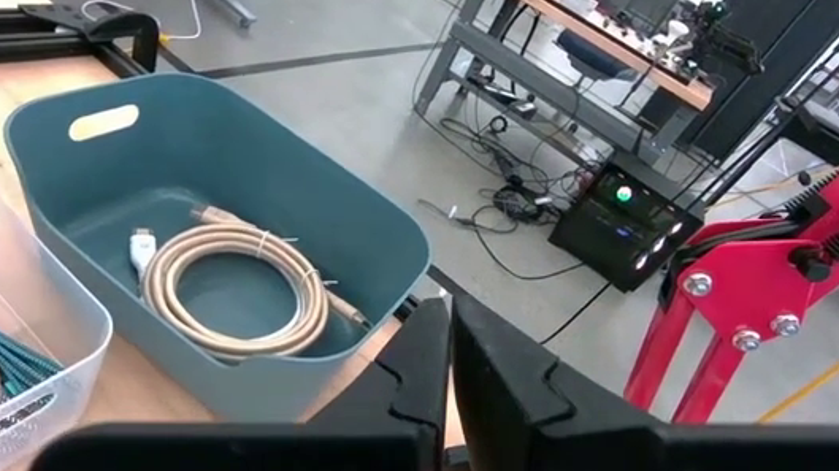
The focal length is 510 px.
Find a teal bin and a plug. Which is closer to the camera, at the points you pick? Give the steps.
Teal bin: pixel (202, 153), depth ≈ 47.6 cm
Plug: pixel (143, 240), depth ≈ 42.3 cm
Depths: 42.3 < 47.6
Closer: plug
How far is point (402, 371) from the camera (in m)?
0.070
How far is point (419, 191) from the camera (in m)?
2.344
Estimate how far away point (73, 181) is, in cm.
40.1
